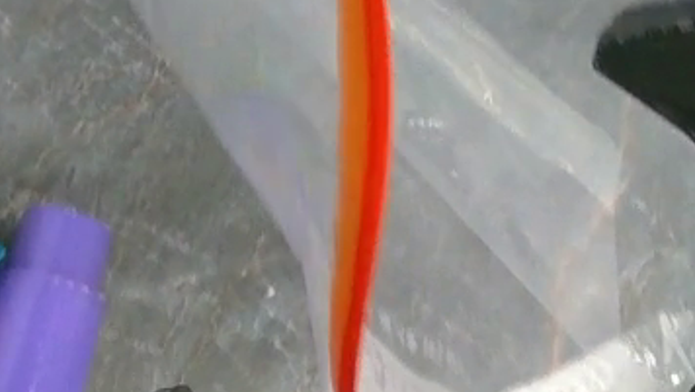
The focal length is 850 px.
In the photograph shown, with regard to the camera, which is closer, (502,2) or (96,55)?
(96,55)

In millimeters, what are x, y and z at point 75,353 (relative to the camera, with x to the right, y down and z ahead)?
(-75, 45, 242)

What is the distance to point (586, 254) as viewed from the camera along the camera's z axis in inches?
14.04

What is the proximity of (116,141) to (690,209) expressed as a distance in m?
0.259

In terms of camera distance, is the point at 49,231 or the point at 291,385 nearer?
the point at 49,231

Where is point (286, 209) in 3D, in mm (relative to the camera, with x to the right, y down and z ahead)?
(-21, 6, 304)

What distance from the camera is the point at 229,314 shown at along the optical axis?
0.288 metres

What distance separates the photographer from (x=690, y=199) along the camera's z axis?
0.389m

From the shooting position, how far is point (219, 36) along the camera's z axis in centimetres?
30.7

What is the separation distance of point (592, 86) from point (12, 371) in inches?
10.35

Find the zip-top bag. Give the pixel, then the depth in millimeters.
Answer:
(528,217), 348 millimeters

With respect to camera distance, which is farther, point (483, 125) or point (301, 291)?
point (483, 125)

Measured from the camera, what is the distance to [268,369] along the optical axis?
0.290 m

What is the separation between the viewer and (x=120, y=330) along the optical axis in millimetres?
274

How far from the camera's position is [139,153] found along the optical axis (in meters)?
0.287

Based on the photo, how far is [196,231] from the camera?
0.290m

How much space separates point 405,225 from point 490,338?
58 mm

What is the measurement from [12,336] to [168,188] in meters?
0.074
